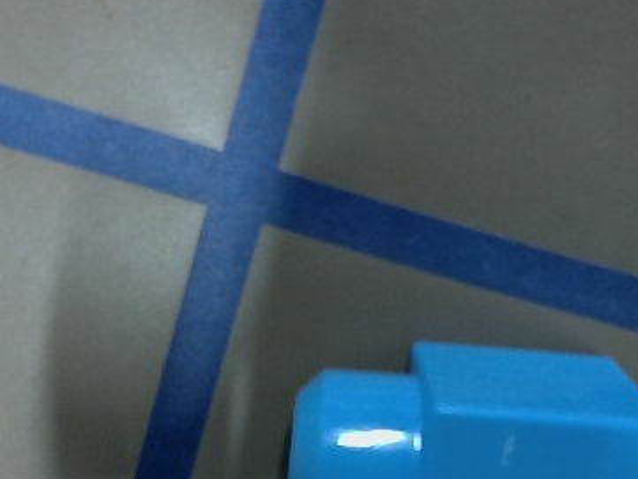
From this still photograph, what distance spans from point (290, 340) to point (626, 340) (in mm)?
64

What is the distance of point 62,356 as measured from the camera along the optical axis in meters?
0.15

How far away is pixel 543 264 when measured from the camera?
0.495ft

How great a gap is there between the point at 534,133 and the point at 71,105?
0.269 ft

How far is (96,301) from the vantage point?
15.1cm

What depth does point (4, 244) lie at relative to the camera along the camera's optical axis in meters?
0.15

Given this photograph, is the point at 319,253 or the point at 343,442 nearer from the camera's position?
the point at 343,442

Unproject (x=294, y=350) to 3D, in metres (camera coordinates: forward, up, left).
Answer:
(0.154, -0.021, 0.005)

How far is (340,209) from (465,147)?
0.083 feet

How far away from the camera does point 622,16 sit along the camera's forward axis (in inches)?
5.62

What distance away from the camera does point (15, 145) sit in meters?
0.15

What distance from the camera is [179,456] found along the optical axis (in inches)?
6.20

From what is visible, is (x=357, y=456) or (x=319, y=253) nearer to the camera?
(x=357, y=456)

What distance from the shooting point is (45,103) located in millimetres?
144

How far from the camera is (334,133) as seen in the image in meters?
0.15

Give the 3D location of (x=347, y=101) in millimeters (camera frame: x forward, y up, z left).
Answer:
(145, 24, -5)

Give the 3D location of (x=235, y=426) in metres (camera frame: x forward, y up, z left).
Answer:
(0.156, -0.035, 0.016)

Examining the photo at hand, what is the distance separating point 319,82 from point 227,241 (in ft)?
0.11

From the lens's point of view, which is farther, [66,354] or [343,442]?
[66,354]

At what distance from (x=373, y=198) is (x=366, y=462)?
47 millimetres
